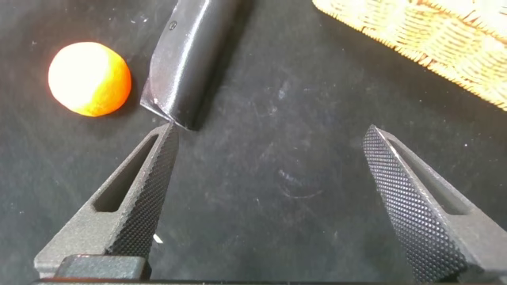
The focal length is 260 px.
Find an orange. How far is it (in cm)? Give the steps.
Location: (89, 74)
Endpoints: (73, 111), (106, 47)
Size in pixels = sqrt((106 - 73)^2 + (111 - 47)^2) = 72 px
Physical size ≈ 7.3 cm
Depth = focal length * physical size / size in pixels = 260 * 7.3 / 72 = 26.4 cm
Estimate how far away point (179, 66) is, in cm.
23.9
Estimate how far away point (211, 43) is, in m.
0.246
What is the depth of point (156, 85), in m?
0.248
